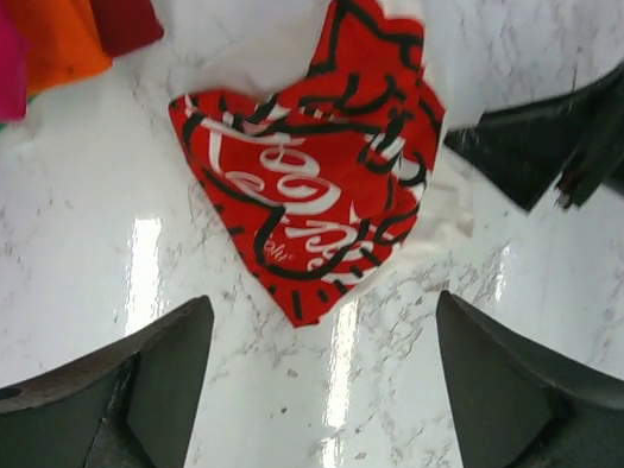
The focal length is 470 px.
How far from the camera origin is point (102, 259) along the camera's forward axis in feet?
1.172

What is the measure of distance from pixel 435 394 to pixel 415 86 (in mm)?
277

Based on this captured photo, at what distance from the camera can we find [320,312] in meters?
0.372

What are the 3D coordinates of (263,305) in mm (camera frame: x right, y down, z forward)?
(-40, 59, 384)

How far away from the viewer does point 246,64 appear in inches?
14.41

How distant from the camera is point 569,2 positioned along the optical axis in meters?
0.415

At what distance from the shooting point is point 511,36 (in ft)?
1.336

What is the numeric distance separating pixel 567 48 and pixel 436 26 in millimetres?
130

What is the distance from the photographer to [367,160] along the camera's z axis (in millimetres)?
301

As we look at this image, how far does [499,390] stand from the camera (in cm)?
9.2

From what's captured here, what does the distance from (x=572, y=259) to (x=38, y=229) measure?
1.517 ft

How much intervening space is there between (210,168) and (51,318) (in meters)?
0.171

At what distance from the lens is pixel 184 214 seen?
0.366 m

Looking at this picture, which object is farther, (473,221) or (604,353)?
(604,353)

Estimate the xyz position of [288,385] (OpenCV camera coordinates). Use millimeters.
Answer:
(-20, 129, 393)

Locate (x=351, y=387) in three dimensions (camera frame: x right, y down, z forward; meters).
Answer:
(0.035, 0.136, 0.405)

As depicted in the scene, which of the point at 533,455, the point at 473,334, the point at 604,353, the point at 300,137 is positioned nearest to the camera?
the point at 533,455

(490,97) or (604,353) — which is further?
(604,353)

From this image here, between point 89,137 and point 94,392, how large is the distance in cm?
31.6

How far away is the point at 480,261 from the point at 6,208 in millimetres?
385

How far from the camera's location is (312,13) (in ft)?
1.222

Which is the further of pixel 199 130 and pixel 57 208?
pixel 57 208

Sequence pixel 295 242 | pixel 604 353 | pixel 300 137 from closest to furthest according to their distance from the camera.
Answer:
pixel 300 137 → pixel 295 242 → pixel 604 353
